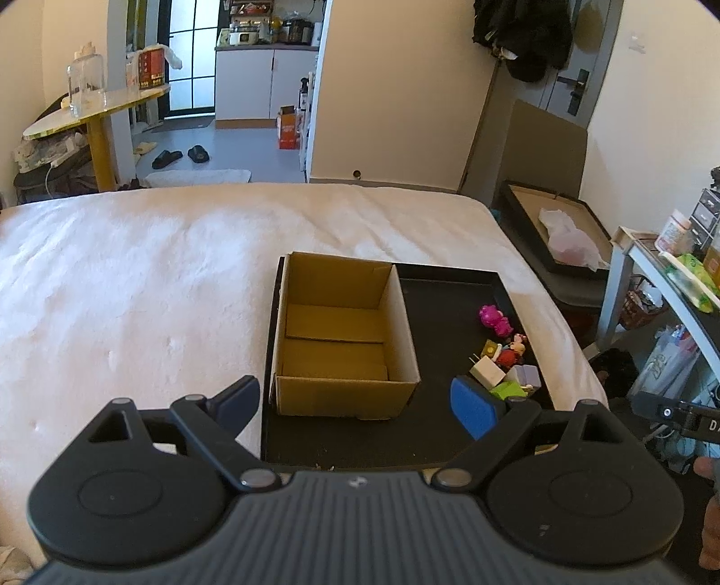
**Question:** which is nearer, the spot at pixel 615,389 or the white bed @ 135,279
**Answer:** white bed @ 135,279

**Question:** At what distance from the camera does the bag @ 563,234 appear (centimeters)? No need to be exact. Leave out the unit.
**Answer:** 74

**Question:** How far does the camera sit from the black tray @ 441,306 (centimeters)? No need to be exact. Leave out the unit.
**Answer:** 55

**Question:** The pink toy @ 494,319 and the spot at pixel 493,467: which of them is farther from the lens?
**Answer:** pink toy @ 494,319

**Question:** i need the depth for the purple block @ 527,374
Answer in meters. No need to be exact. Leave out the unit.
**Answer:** 0.43

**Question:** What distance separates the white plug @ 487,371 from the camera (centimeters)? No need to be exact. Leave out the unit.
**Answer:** 45

